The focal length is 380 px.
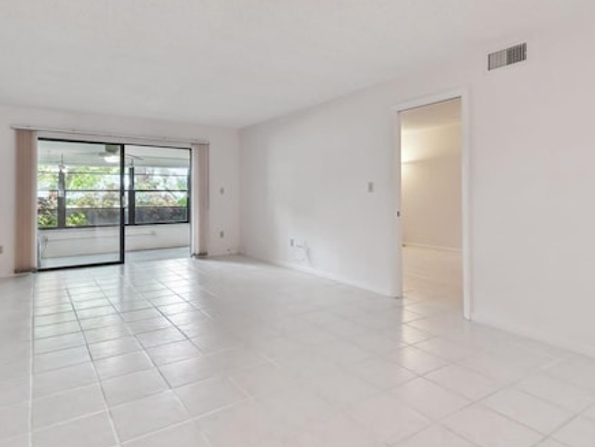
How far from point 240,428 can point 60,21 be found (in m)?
2.93

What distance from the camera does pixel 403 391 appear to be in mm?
2272

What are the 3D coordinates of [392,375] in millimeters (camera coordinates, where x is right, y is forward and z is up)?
(585, 2474, -941)

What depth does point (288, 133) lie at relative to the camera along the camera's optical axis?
18.9 ft

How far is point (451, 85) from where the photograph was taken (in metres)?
3.53

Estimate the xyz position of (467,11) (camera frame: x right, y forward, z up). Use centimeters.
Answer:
(117, 258, 147)

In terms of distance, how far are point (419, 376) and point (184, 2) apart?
2.83 m

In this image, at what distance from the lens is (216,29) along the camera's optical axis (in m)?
2.76

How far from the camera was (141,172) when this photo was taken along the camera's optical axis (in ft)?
25.4

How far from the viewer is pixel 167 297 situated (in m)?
4.15

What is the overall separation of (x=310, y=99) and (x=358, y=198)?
1.47 meters

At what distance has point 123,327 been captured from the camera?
3.21 m

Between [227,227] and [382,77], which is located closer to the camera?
[382,77]

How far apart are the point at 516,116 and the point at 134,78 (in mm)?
3695

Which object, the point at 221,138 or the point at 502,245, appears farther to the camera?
the point at 221,138

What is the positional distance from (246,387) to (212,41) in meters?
2.60

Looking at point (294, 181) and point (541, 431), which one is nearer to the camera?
point (541, 431)

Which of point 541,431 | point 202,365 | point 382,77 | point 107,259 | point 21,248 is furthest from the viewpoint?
point 107,259

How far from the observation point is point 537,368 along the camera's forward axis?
2.61 meters

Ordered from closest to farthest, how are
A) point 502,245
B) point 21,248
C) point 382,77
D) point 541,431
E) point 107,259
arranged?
point 541,431
point 502,245
point 382,77
point 21,248
point 107,259

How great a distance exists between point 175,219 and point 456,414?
24.2 feet

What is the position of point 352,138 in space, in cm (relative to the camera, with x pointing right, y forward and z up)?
(67, 466, 106)

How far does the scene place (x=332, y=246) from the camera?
5078 millimetres
